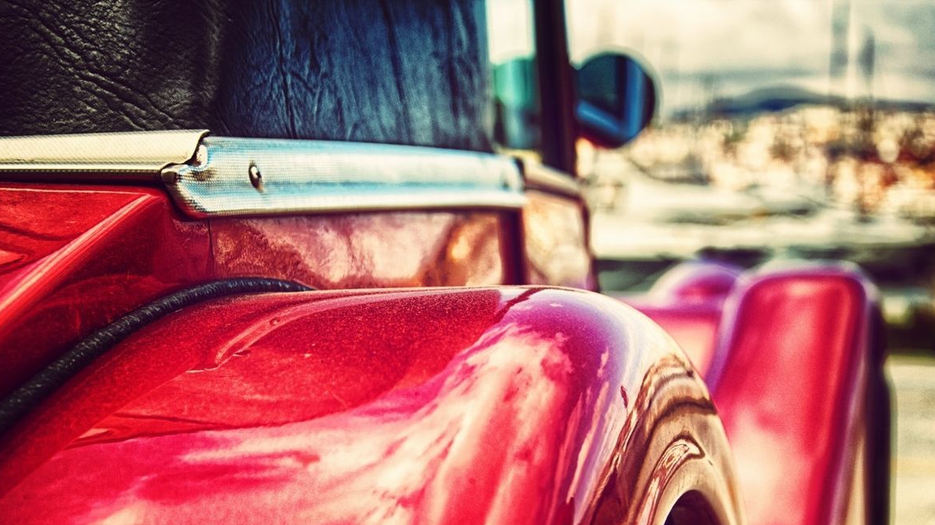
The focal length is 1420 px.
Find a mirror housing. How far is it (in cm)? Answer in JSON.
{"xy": [614, 99], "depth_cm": 171.1}
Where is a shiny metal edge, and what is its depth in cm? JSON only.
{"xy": [335, 177], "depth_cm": 108.9}
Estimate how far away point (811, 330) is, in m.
1.555
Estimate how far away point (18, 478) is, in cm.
91.1
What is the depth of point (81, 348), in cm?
95.7
